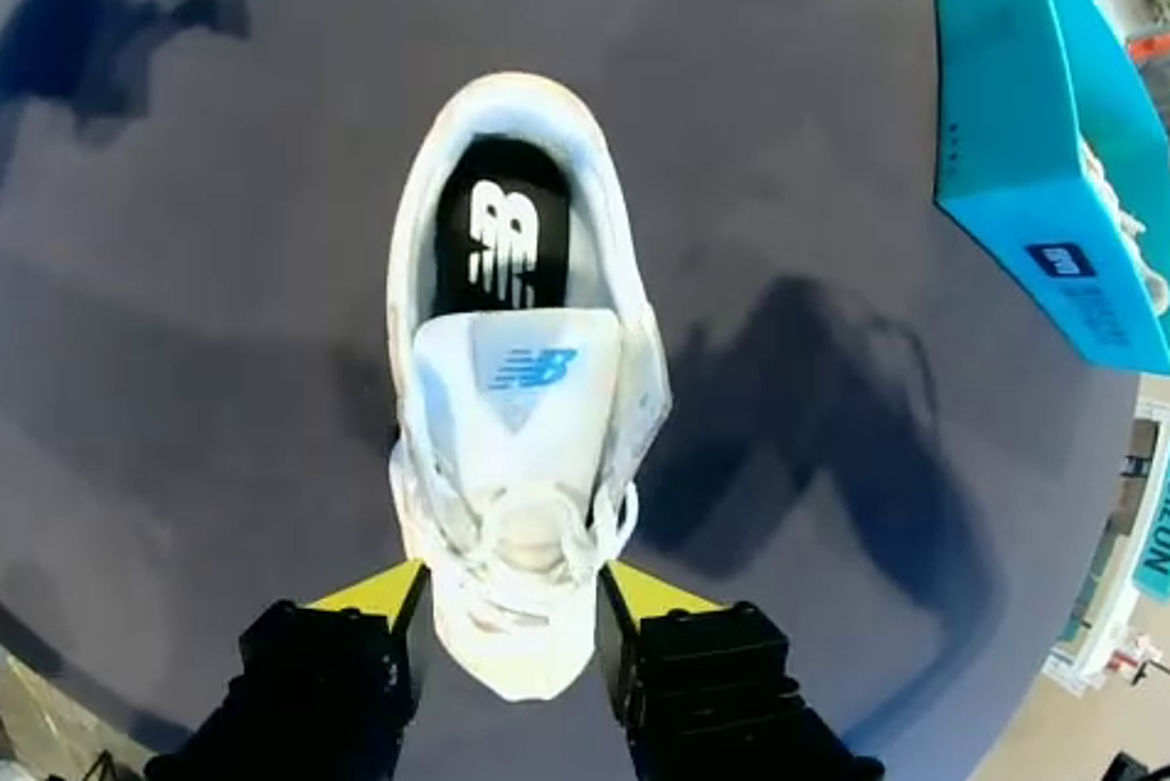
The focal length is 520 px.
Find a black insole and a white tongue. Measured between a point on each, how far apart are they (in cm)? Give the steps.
Black insole: pixel (501, 250), depth ≈ 21.9 cm
White tongue: pixel (513, 383), depth ≈ 16.9 cm
Difference across the image ≈ 5.7 cm
Depth difference = 21.9 − 16.9 = 5.0 cm
Straight-line distance = √(difference across the image² + depth difference²) = √(5.7² + 5.0²) = 7.6 cm
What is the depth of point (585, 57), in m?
0.252
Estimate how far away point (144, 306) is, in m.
0.248
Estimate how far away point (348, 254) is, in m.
0.255
